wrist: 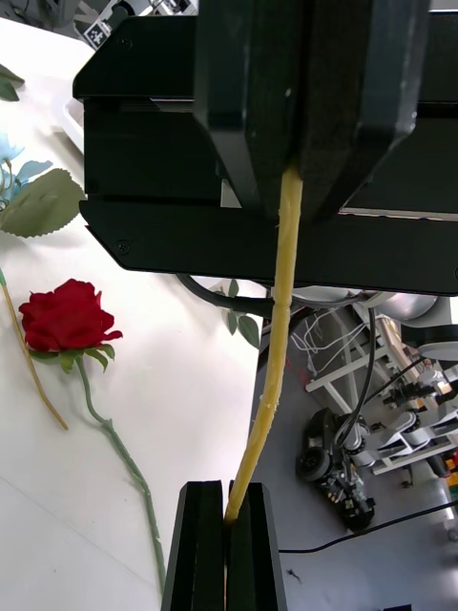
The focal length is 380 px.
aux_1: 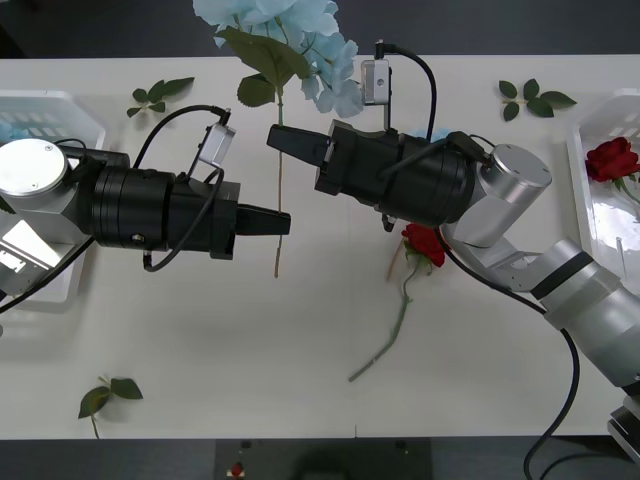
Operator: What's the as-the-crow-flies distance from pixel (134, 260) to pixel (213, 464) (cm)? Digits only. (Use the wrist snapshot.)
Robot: 40.8
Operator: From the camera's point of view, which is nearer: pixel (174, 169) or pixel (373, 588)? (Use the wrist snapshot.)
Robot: pixel (174, 169)
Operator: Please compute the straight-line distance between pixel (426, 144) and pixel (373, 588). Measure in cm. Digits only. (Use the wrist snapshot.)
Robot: 275.7
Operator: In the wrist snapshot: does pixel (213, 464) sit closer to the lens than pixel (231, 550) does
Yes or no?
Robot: no
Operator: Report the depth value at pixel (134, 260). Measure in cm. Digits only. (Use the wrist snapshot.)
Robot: 11.0
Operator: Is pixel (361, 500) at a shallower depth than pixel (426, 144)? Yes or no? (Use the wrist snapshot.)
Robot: no
